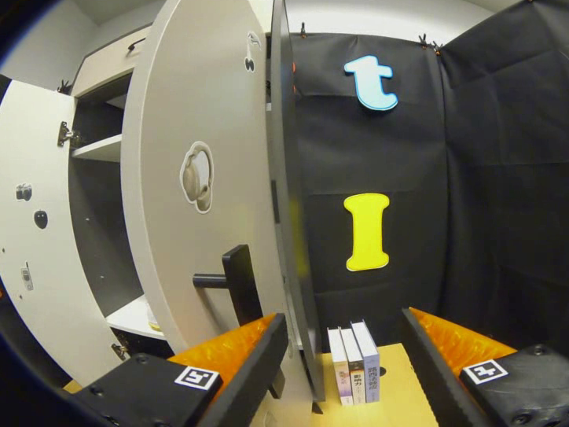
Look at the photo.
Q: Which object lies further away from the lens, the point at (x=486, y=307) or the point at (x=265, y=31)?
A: the point at (x=486, y=307)
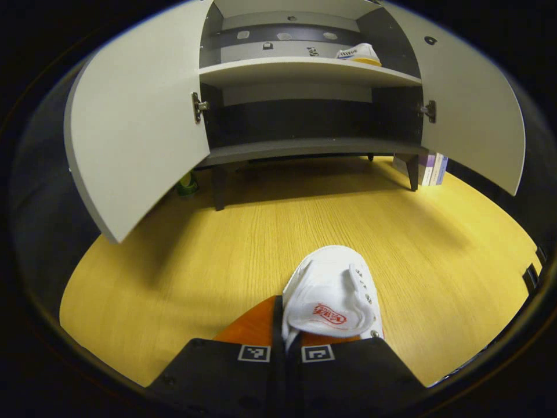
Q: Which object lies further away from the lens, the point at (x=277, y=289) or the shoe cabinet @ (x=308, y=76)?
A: the shoe cabinet @ (x=308, y=76)
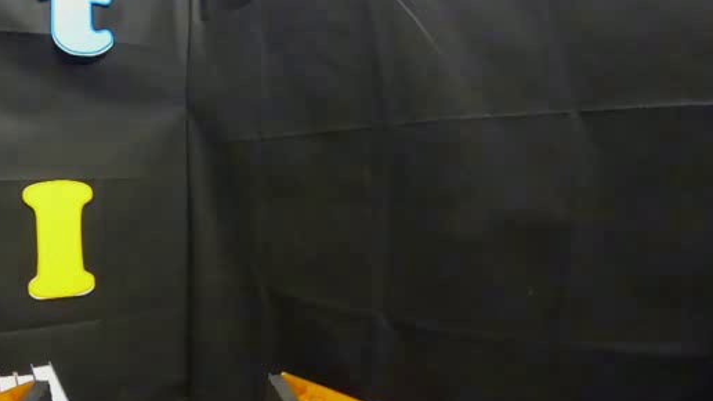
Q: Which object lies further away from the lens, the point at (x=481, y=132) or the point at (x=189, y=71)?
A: the point at (x=189, y=71)
